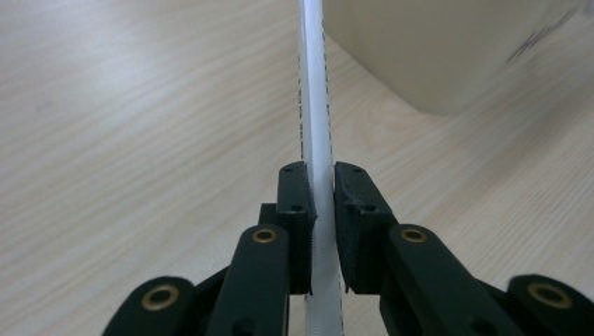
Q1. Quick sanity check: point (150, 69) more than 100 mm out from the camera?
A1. Yep

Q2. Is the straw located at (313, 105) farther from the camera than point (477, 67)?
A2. Nope

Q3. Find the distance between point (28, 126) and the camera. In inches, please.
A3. The camera is 7.5 in from point (28, 126).

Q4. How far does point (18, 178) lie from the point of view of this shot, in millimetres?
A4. 174 mm from the camera.

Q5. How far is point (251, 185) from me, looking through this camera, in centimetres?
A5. Approximately 17.8 cm.

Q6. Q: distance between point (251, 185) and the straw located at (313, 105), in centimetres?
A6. Straight line: 7.9 cm.

